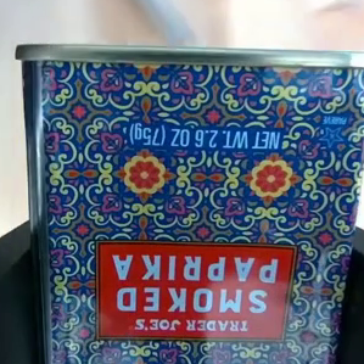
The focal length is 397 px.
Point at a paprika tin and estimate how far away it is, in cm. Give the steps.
Position in the image: (199, 206)
Edges: (29, 212), (357, 212)
Size in the image = 357 - 29 = 328 px
Real size ≈ 5.8 cm
Distance = focal length × real size / size in the image = 397 × 5.8 / 328 = 7.0 cm
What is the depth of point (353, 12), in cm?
21.9
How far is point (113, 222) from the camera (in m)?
0.069
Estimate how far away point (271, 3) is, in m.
0.212
